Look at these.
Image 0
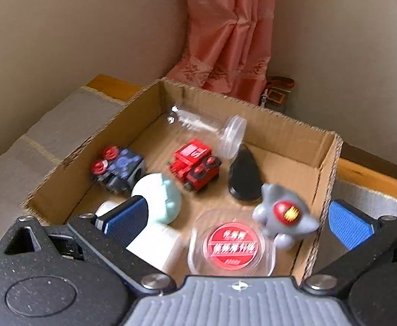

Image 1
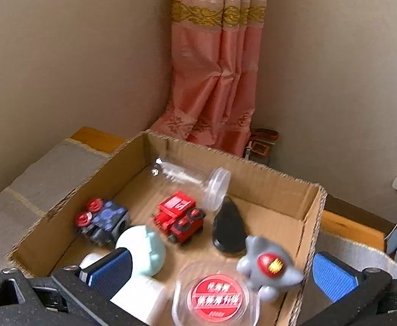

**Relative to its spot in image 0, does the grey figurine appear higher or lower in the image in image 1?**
Lower

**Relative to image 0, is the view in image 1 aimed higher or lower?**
Higher

